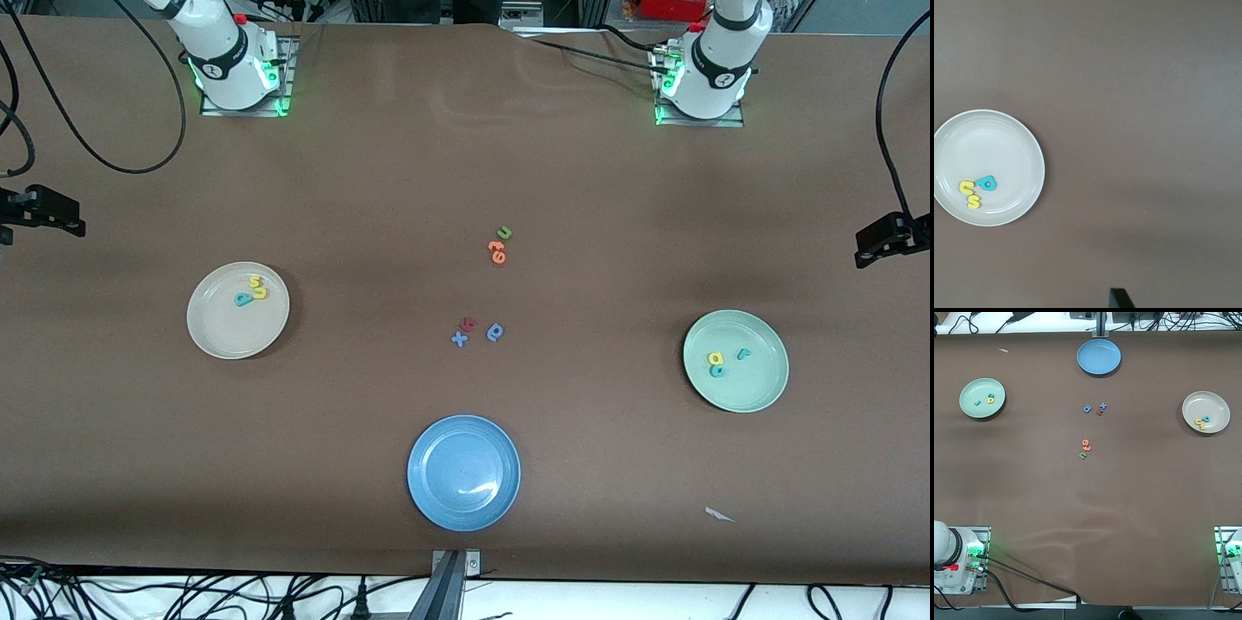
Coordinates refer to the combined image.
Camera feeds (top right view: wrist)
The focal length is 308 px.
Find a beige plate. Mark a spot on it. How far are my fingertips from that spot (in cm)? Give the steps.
Where the fingertips would meet: at (1022, 295), depth ≈ 16.4 cm
Beige plate: at (985, 167), depth ≈ 53.1 cm
Forward = object depth − fingertip depth = 53.1 − 16.4 = 36.7 cm
Right of the fingertips ≈ -8.8 cm
Down from the fingertips ≈ -8.6 cm
Straight-line distance = √(forward² + right² + down²) = √(36.7² + (-8.8)² + (-8.6)²) = 38.7 cm
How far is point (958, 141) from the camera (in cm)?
51.9
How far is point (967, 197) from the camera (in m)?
0.544
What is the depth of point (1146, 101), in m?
0.500
